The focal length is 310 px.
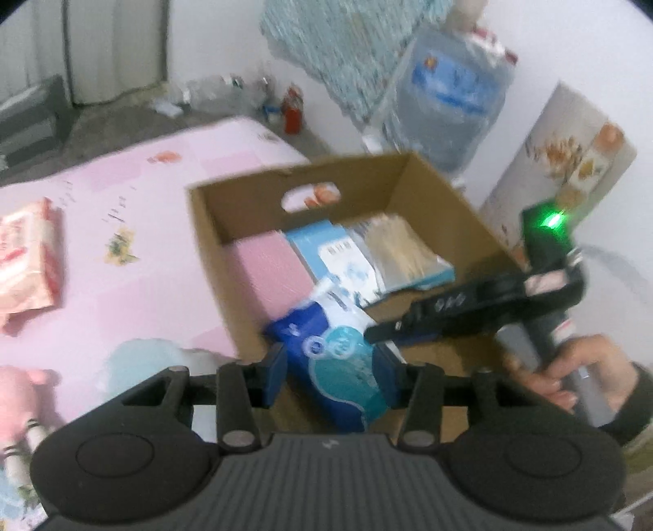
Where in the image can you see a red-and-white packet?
[29,253]

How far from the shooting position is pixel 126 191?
384mm

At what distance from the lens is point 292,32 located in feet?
3.875

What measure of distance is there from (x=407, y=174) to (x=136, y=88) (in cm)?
218.4

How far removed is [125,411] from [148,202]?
1.346 feet

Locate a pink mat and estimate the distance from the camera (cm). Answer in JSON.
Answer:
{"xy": [123, 253], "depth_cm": 32.4}

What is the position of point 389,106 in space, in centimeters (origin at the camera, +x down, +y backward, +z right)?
(-46.3, -71.1, 15.9)

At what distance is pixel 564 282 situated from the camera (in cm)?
15.2

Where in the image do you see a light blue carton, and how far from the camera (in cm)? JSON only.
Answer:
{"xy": [339, 249], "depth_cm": 36.3}

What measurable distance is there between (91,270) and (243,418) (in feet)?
1.197

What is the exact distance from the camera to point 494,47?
17.53 inches

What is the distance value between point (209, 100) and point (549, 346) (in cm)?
183.0

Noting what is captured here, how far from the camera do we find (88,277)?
292 mm

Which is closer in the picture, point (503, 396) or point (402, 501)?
point (402, 501)

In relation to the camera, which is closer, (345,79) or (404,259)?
(404,259)

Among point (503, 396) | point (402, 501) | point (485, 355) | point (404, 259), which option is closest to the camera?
point (402, 501)

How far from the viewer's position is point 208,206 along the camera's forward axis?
27.5cm

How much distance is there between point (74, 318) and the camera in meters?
0.260

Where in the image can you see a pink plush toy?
(21,400)

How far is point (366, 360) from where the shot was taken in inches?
9.93

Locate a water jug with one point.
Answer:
(445, 98)

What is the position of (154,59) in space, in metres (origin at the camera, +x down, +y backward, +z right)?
(-1.497, -1.399, -1.192)

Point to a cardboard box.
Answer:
(229, 253)
